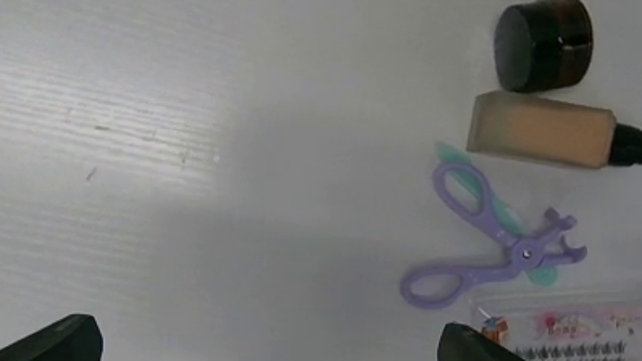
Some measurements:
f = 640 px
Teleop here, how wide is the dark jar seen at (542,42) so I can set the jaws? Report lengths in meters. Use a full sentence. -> Side to side, the width of the dark jar seen at (542,42) is about 0.049 meters.
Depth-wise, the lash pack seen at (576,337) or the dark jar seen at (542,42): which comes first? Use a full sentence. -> Measured from the camera, the closer of the lash pack seen at (576,337) and the dark jar seen at (542,42) is the dark jar.
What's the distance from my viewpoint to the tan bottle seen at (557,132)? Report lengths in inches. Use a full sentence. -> The estimated depth of the tan bottle seen at (557,132) from the camera is 12.8 inches.
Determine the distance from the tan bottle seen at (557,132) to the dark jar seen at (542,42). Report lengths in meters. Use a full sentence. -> The actual distance between the tan bottle seen at (557,132) and the dark jar seen at (542,42) is close to 0.048 meters.
